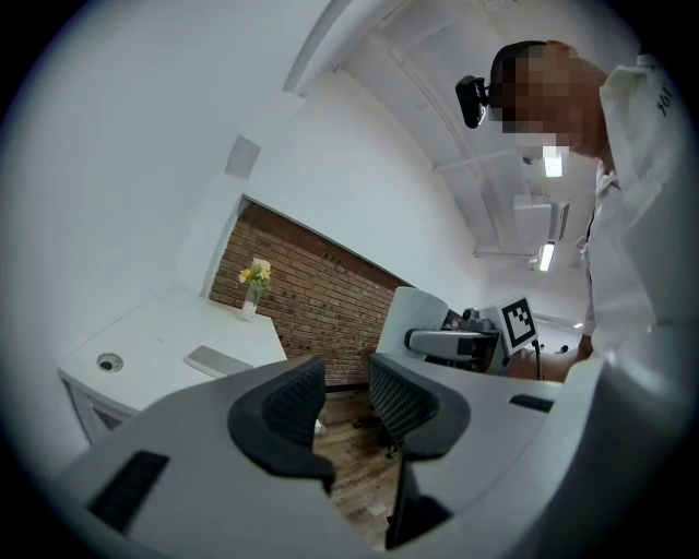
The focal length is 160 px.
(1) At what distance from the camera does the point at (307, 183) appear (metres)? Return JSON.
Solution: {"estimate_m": 1.03}
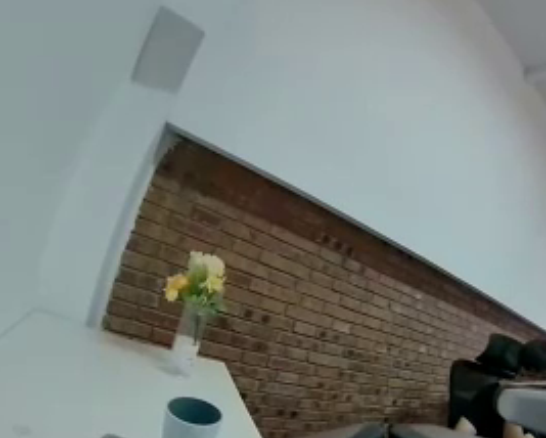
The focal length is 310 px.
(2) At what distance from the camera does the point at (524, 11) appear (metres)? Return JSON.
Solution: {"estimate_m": 1.38}
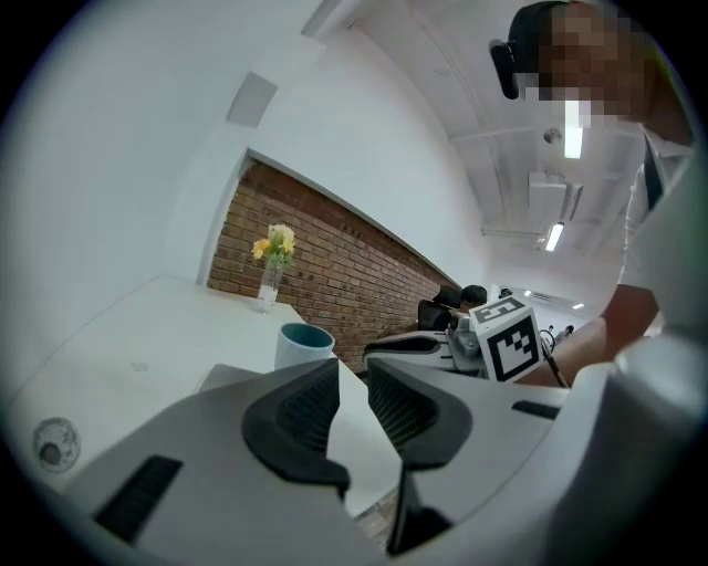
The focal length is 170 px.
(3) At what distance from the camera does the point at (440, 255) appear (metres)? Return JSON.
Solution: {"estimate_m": 1.79}
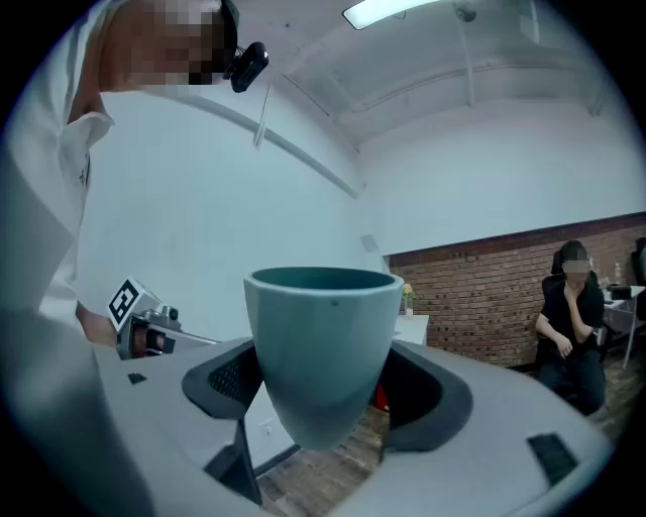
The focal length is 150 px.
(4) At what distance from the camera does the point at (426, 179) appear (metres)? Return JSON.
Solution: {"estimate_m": 1.34}
